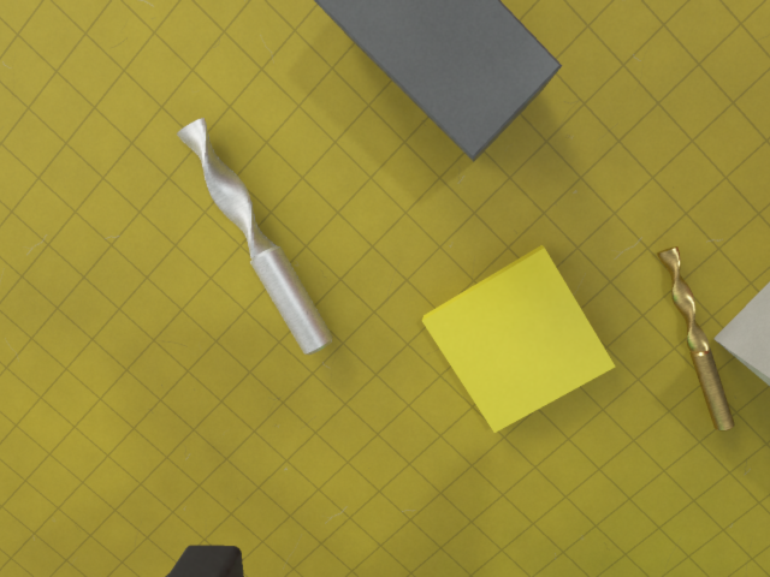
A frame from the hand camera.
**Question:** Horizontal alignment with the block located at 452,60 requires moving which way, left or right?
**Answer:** Left.

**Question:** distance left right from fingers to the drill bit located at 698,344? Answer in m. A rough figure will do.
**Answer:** Right 0.08 m.

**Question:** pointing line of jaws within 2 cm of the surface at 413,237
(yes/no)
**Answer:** No.

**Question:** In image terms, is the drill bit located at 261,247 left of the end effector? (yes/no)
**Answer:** Yes.

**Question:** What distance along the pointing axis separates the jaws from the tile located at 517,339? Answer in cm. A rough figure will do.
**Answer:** 12 cm.

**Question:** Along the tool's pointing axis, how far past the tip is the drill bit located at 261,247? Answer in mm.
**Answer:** 128 mm.

